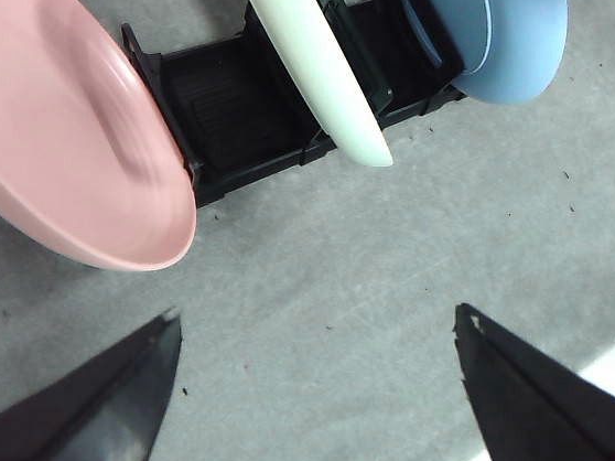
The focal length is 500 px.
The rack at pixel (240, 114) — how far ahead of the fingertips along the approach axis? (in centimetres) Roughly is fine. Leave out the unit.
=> 30
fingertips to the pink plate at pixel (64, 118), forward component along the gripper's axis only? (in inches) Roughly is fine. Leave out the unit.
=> 8
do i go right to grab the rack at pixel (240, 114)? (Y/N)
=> N
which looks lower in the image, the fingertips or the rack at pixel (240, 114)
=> the fingertips
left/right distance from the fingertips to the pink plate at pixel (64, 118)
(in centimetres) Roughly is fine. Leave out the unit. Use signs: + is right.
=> -16
